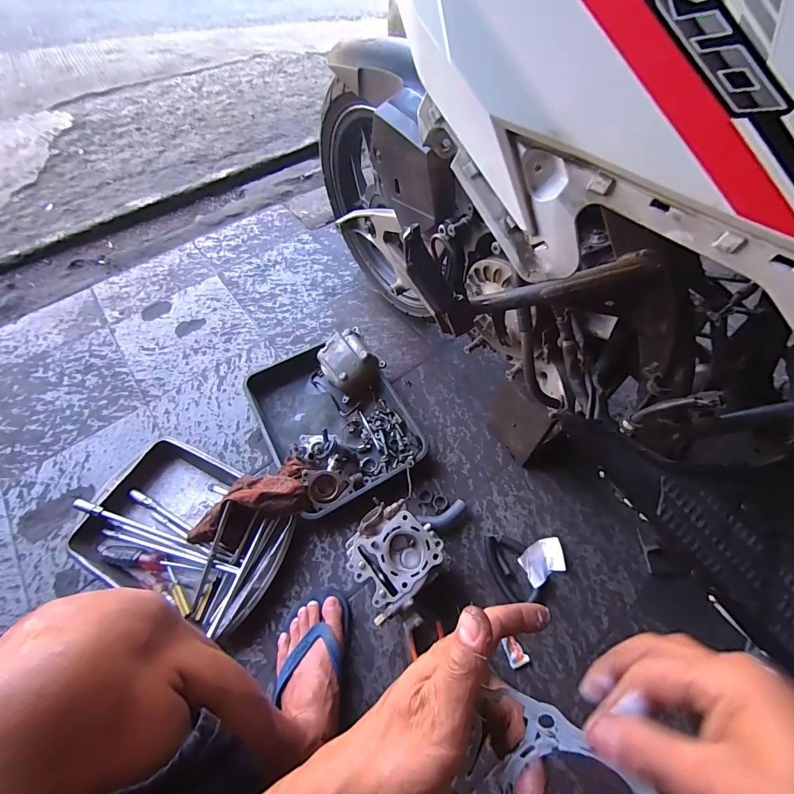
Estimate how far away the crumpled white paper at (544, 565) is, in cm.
66.2
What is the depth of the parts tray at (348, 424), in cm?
79.6
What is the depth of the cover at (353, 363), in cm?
83.6
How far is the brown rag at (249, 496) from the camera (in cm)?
69.1
